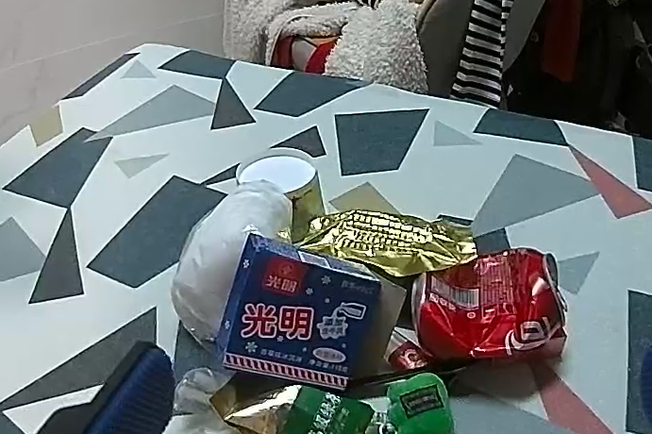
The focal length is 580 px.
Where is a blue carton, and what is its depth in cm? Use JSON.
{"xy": [306, 323], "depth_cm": 34.4}
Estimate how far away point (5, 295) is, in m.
0.419
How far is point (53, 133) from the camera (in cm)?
62.6
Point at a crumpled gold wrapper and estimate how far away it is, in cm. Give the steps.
Position in the image: (386, 238)
Endpoints: (304, 232), (474, 258)
Span in the image = √((474 - 304)² + (258 - 232)²) = 172 px
Real span ≈ 13.0 cm
Depth = focal length × real span / span in the image = 580 × 13.0 / 172 = 43.8 cm
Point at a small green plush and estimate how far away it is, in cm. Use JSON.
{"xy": [424, 408], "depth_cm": 34.4}
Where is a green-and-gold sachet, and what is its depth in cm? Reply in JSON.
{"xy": [315, 426], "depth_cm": 33.3}
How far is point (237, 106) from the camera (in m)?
0.691
